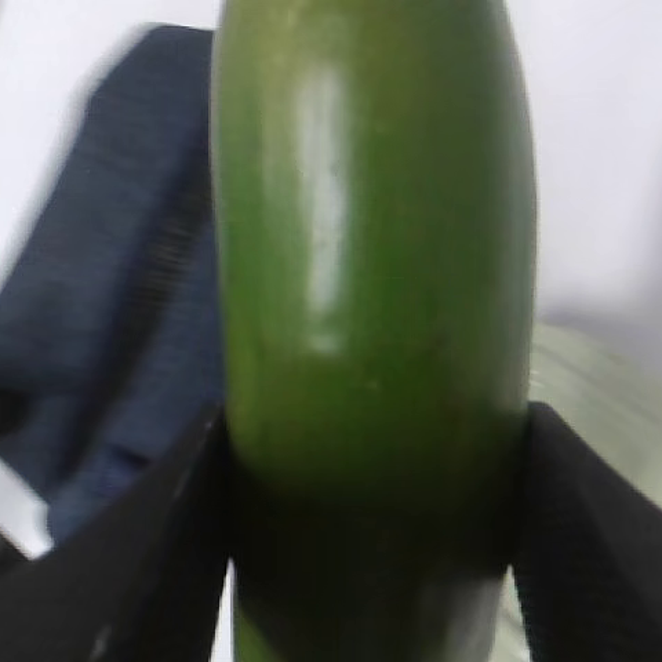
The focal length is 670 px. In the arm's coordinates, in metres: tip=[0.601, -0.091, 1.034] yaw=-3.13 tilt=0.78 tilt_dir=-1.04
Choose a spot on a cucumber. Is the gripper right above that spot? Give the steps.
Cucumber: pixel (370, 235)
Spot straight below the gripper: (373, 447)
Gap right in the image ≈ 0.019 m
Gap up in the image ≈ 0.025 m
Image right, in the arm's axes = (cos(yaw), sin(yaw)) = (cos(-3.13), sin(-3.13)) = (-1.000, -0.012)
Image up, in the arm's axes = (-sin(yaw), cos(yaw)) = (0.012, -1.000)
Move = gap right × image right + gap up × image up = 0.019 × (-1.000, -0.012) + 0.025 × (0.012, -1.000) = (-0.019, -0.025) m
New position = tip + move = (0.601, -0.091) + (-0.019, -0.025) = (0.582, -0.116) m
Length of the move = √((-0.019)² + (-0.025)²) = 0.031 m
Lined up (within 0.02 m)? 0.031 ≥ 0.02, so no
